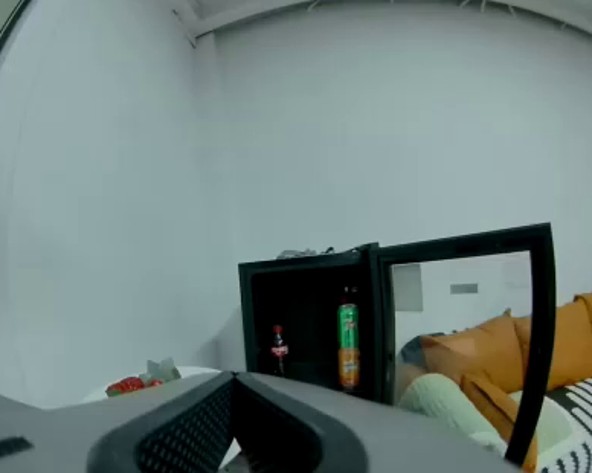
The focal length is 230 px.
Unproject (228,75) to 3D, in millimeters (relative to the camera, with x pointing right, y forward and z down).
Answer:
(-374, 1286, -1032)

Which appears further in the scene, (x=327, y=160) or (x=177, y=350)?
(x=327, y=160)

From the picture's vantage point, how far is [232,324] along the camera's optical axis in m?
1.031

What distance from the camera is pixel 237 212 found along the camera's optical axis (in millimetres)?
1134

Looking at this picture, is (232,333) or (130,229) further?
(232,333)

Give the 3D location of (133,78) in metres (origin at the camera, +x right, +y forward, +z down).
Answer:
(-0.647, 0.748, -0.717)

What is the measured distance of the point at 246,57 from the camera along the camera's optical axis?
1295 millimetres

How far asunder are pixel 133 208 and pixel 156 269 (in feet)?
0.786

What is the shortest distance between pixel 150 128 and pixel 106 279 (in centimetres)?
67.1

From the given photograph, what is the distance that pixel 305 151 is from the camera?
3.734 ft

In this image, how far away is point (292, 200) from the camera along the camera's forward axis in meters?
1.112

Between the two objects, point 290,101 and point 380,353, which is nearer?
point 380,353

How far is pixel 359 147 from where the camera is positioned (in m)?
1.109

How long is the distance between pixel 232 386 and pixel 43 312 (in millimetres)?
618

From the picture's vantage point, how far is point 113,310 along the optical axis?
522 mm

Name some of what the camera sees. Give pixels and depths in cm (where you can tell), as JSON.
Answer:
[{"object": "plate", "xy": [193, 371]}, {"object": "fridge", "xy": [315, 319], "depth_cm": 74.9}]

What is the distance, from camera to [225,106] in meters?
1.245

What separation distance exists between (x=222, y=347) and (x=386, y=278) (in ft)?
2.816
